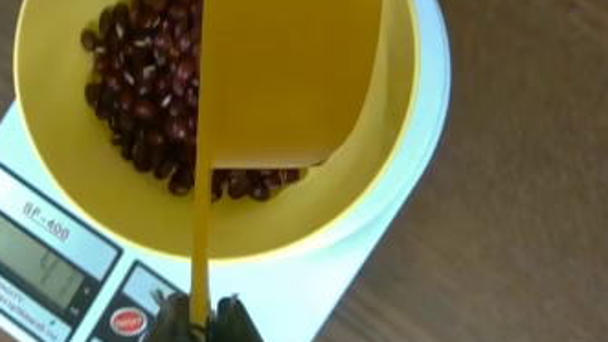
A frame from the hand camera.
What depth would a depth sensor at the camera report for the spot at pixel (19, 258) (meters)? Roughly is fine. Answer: 0.24 m
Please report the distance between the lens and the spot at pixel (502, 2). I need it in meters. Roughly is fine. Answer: 0.25 m
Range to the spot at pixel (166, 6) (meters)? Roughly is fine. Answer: 0.20 m
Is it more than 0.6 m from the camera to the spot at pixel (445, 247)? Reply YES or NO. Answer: NO
